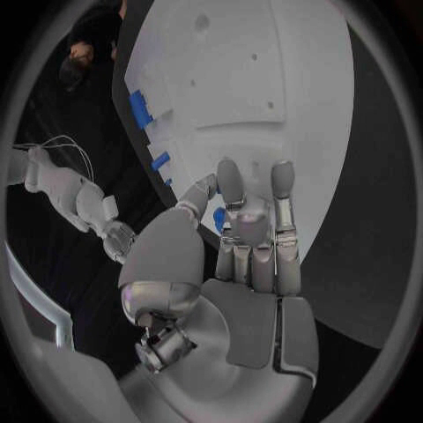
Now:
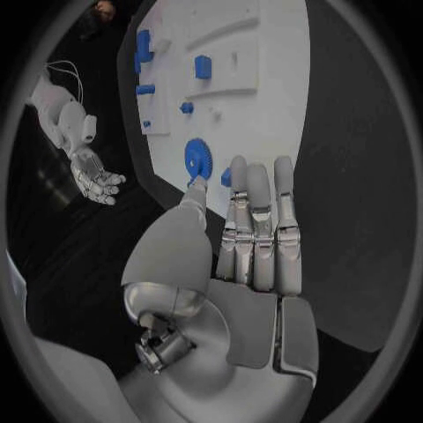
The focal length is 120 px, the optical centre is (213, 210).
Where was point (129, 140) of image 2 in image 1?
[149, 175]
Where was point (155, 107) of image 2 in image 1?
[174, 170]
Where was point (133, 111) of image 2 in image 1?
[148, 155]
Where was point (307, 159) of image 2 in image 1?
[319, 246]
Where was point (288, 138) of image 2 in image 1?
[305, 234]
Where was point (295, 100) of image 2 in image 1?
[316, 212]
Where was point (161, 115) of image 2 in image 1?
[182, 178]
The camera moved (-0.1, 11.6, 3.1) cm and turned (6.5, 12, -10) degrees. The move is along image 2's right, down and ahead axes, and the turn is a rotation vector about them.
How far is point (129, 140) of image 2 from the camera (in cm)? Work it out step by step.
In image 1: (149, 175)
Lens distortion: too large to triangulate
Depth by eye ≈ 43.2 cm
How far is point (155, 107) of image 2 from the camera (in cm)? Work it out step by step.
In image 1: (174, 170)
Lens distortion: too large to triangulate
Depth by eye ≈ 20.2 cm
